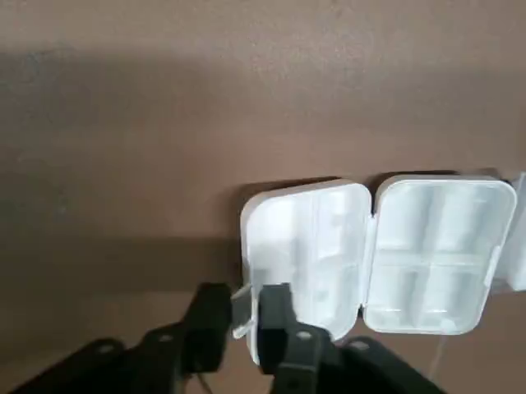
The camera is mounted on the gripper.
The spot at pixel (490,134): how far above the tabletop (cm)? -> 0.0
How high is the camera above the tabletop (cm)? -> 16.4
